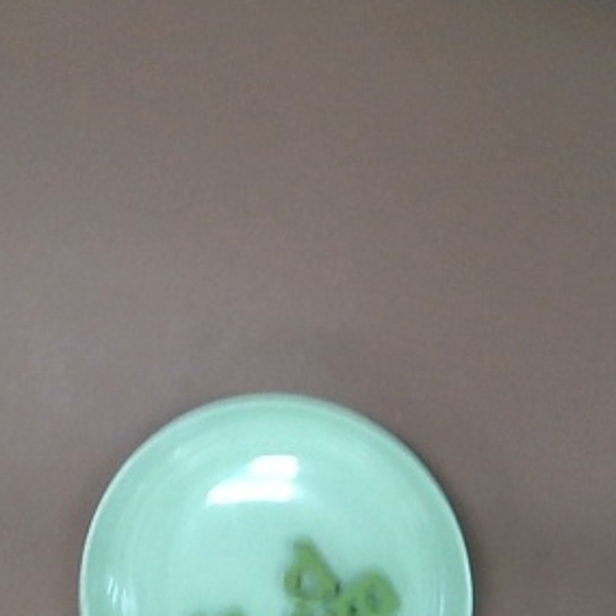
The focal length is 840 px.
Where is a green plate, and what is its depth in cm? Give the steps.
Position in the image: (250, 478)
Edges: (81, 596), (471, 596)
Apparent size = 471 − 81 = 390 px
True size ≈ 19.8 cm
Distance = focal length × true size / apparent size = 840 × 19.8 / 390 = 42.6 cm
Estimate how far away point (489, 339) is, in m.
0.43
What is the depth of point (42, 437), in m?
0.47
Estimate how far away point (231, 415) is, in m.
0.44
